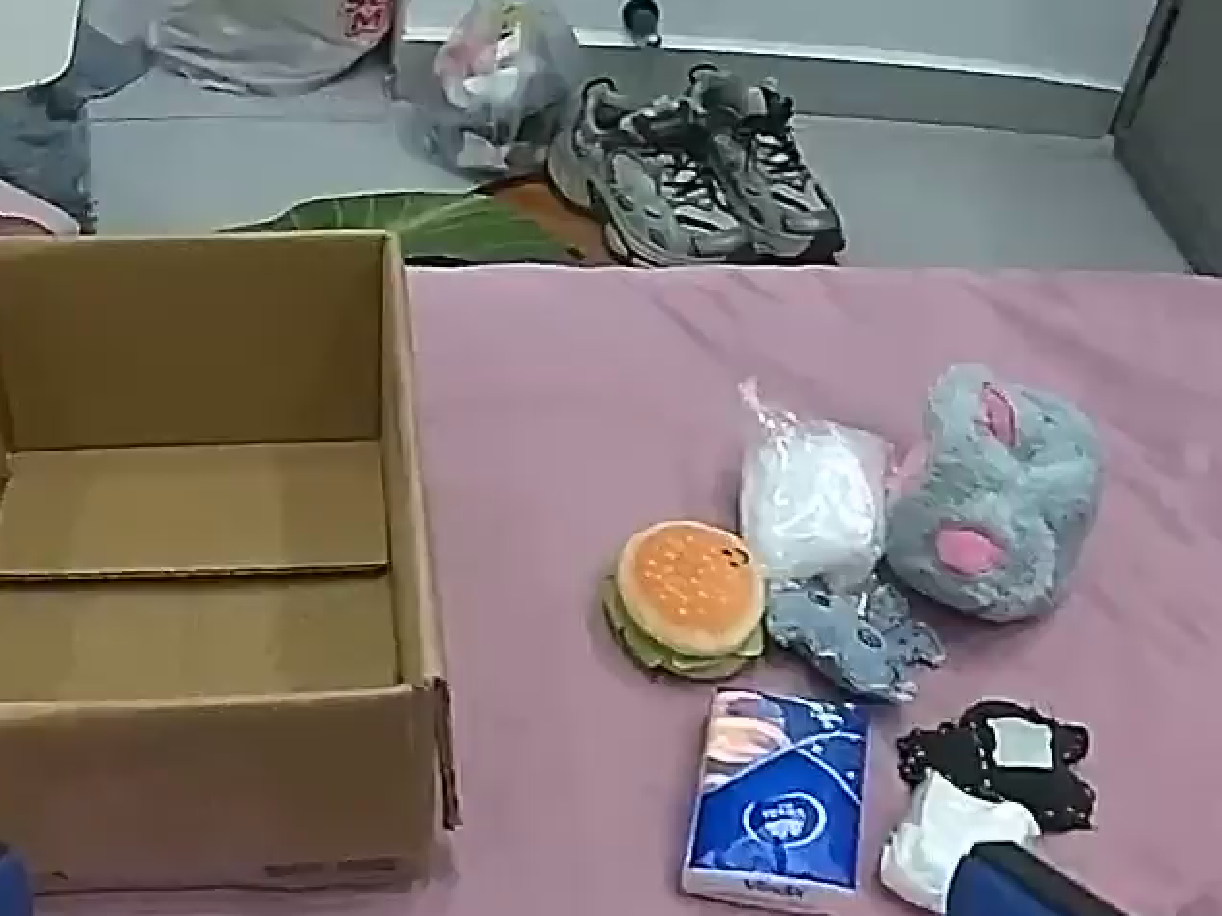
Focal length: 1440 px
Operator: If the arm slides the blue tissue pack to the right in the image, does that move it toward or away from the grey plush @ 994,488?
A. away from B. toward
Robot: B. toward
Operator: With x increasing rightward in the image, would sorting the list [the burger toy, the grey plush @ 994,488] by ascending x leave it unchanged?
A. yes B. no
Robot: A. yes
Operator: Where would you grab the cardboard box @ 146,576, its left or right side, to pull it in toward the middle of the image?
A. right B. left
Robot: A. right
